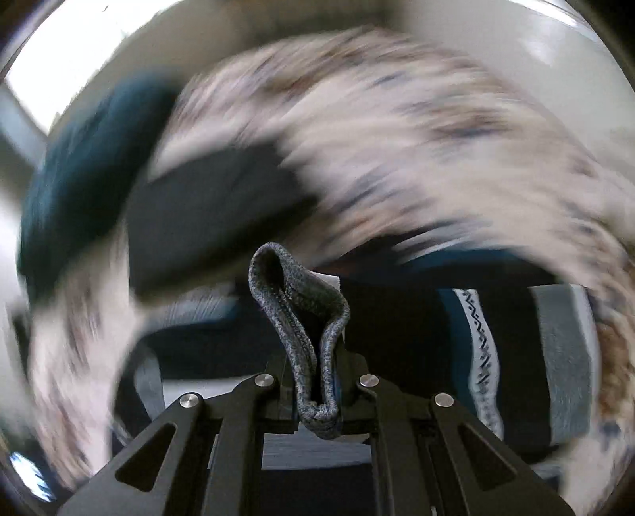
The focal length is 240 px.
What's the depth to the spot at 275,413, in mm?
Measured from the camera, the spot at 275,413 is 68 millimetres away.
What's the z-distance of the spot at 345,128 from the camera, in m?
Relative to the camera, the spot at 345,128 sits at a depth of 0.275 metres.
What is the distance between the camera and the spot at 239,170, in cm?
Along the camera's viewing axis, the spot at 239,170 is 24.4 centimetres out.
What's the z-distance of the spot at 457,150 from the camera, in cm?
In this image, the depth of the spot at 457,150 is roughly 26.5 centimetres.
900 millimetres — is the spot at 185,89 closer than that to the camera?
Yes
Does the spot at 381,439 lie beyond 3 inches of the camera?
No
